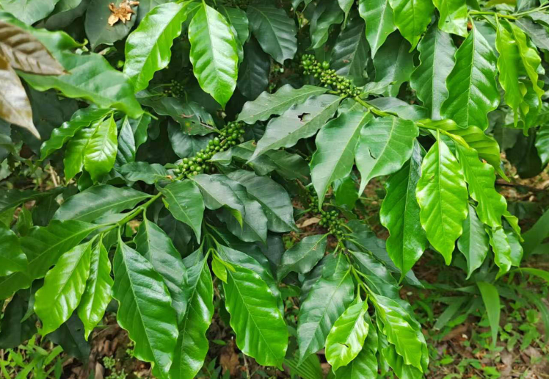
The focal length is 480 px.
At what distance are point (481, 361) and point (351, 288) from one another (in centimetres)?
127

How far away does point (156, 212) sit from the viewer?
3.24 ft

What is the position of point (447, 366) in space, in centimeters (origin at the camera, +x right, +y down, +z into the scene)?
(69, 70, 190)

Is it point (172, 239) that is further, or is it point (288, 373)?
point (288, 373)

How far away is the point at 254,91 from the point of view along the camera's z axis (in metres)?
1.17

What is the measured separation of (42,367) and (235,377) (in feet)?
2.26

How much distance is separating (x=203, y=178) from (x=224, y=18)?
303 millimetres

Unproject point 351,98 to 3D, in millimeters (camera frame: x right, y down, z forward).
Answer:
(152, -180, 944)

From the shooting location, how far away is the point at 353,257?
3.42ft

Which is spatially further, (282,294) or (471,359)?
(471,359)

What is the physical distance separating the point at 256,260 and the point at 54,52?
54 centimetres

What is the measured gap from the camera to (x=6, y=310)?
1.08 m

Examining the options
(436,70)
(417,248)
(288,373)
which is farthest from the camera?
(288,373)

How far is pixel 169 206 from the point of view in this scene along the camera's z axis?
86cm

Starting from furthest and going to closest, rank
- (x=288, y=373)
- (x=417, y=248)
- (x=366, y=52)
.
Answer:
(x=288, y=373) > (x=366, y=52) > (x=417, y=248)

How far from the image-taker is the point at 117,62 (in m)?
1.23

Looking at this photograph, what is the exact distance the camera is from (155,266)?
83 centimetres

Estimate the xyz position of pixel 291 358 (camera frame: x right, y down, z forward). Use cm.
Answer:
(5, 52, 150)

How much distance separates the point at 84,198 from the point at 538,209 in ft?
7.23

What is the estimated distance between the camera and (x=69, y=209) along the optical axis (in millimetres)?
891

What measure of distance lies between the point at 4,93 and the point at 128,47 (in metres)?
0.45

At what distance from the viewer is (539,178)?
2717mm

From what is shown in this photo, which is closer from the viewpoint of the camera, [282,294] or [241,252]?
[241,252]
